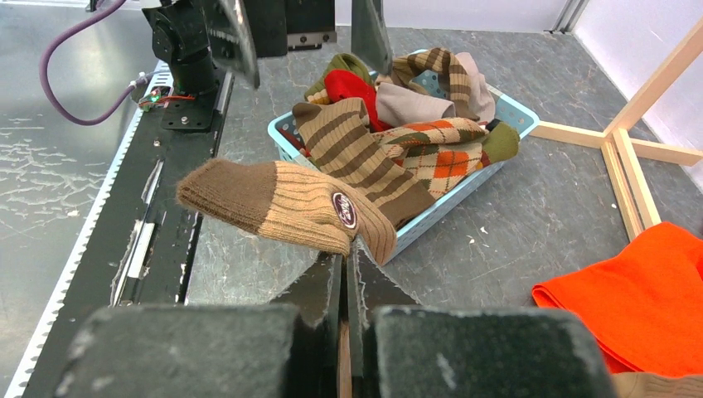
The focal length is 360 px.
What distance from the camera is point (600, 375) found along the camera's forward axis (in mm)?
31

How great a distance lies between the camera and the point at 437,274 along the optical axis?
0.412 metres

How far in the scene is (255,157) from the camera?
501mm

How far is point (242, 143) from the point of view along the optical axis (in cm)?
51.7

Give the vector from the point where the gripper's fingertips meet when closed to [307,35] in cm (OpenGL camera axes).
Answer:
(-3.4, 15.8, -15.6)

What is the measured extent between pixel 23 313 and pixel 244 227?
39.4 centimetres

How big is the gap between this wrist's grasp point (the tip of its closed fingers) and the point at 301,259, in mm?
273

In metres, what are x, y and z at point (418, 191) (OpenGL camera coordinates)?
(0.069, 0.008, -0.362)

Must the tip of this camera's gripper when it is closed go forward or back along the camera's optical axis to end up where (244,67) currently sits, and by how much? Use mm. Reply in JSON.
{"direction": "forward", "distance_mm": 86}

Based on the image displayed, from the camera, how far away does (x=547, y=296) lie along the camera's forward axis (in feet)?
1.257

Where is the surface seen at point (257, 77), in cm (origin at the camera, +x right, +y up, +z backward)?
(-5.9, 7.8, -22.8)

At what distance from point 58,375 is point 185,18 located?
41.6cm

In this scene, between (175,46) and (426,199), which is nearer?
(426,199)

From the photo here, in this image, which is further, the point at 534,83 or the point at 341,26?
the point at 341,26

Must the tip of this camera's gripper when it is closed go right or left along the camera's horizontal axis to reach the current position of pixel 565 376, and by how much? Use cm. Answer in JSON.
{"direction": "right", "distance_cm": 2.0}

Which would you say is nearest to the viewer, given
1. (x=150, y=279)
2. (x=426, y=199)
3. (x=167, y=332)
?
(x=167, y=332)

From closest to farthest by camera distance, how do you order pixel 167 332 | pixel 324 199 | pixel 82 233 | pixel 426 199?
pixel 167 332 < pixel 324 199 < pixel 426 199 < pixel 82 233

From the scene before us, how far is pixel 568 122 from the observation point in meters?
0.596

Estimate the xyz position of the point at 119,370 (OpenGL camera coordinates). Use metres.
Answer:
(-0.020, -0.015, -0.031)

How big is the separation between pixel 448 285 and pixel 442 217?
0.295 ft

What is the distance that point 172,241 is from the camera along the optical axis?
0.413 m

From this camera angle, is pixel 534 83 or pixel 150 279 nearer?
pixel 150 279

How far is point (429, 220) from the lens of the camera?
0.410 metres

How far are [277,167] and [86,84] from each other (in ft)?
1.971

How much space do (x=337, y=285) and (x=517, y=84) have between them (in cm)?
68.0

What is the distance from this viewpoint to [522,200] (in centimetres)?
48.7

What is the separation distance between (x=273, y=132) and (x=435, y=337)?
0.407m
